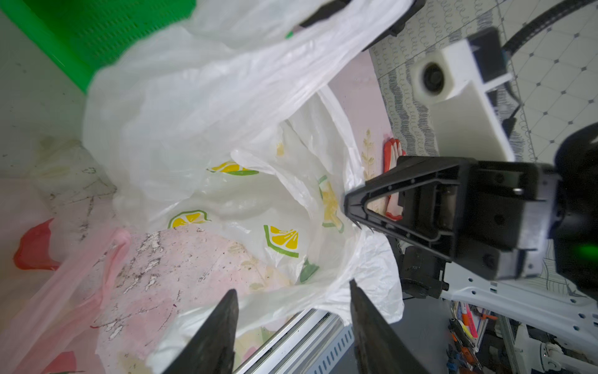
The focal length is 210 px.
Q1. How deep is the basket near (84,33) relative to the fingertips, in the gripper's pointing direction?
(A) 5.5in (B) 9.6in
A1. (B)

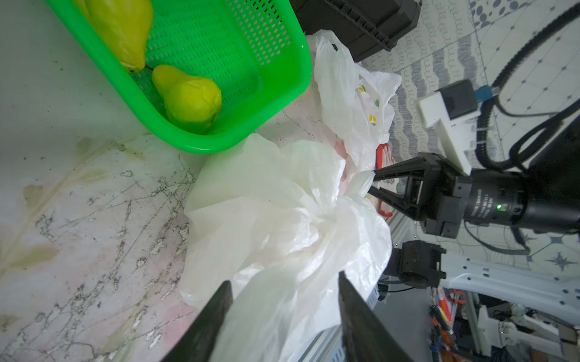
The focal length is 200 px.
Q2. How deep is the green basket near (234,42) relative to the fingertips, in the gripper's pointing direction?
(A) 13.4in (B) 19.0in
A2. (A)

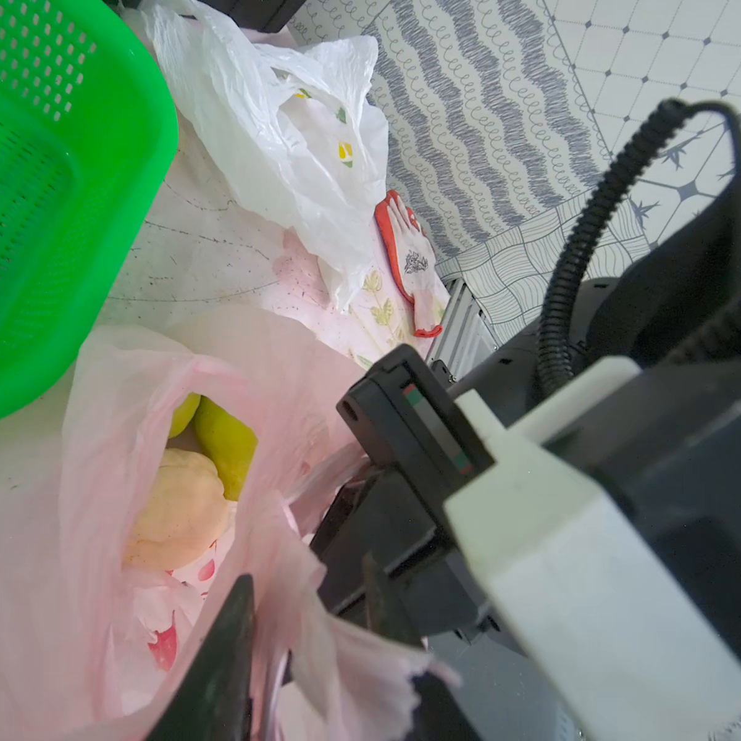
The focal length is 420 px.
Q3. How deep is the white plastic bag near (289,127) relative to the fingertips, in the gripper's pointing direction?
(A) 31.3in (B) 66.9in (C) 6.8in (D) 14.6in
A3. (D)

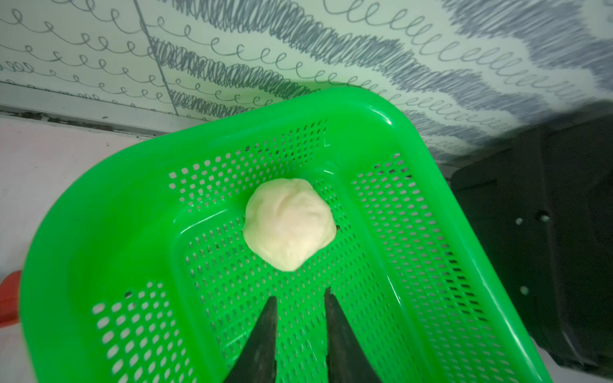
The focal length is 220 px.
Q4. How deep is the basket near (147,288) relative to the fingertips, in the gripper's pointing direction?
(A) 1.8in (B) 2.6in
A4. (A)

